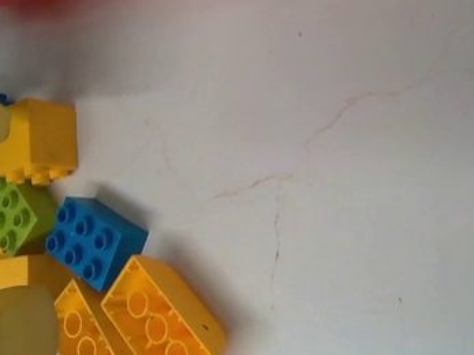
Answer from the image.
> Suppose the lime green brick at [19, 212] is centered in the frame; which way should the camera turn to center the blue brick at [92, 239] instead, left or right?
Right
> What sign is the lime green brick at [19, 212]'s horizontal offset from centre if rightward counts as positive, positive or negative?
Negative
